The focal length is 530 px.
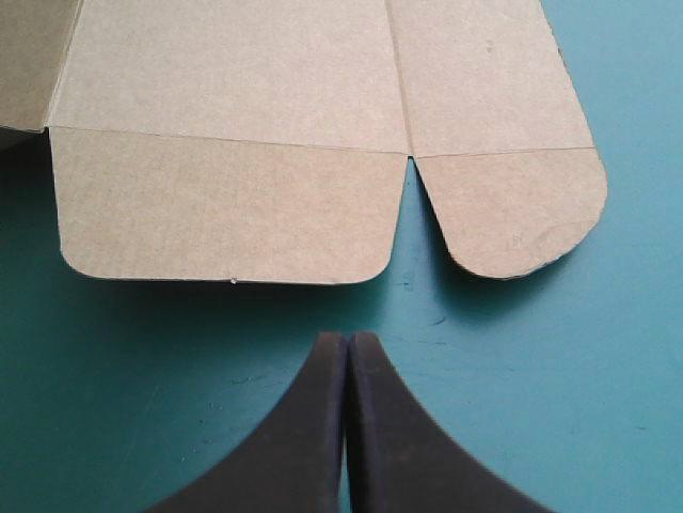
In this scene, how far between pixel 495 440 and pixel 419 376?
37 millimetres

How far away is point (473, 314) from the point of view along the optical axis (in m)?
0.235

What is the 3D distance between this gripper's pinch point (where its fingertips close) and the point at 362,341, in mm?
14

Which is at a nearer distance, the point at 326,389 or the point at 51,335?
the point at 326,389

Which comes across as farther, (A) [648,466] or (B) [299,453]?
(A) [648,466]

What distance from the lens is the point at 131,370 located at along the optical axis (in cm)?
22.5

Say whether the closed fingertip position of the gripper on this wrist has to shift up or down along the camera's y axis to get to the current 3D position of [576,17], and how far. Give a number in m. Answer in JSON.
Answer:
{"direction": "up", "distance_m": 0.165}

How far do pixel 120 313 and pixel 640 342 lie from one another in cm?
22.8

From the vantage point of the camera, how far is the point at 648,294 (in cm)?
24.0

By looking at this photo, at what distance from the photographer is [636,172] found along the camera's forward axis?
0.274 meters

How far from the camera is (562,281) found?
0.796ft

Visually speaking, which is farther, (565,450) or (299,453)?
(565,450)

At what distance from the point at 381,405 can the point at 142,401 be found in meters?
0.163

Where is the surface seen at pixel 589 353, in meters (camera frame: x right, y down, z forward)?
(0.106, 0.052, 0.226)

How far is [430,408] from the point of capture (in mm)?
215

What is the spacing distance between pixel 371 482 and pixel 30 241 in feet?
0.808

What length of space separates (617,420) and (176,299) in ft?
0.631

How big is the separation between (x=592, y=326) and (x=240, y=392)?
15.4 cm

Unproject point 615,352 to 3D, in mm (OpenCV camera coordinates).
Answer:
(117, 51, 226)

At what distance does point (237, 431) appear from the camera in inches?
8.33

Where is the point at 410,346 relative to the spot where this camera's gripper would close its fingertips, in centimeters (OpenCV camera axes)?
(2.9, 1.8, 10.6)

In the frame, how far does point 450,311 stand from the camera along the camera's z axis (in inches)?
9.29

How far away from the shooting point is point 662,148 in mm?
282

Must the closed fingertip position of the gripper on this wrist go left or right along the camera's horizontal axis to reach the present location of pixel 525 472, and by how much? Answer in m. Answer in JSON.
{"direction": "right", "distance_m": 0.069}

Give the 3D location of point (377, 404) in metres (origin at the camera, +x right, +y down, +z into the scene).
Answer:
(0.006, 0.028, 0.087)
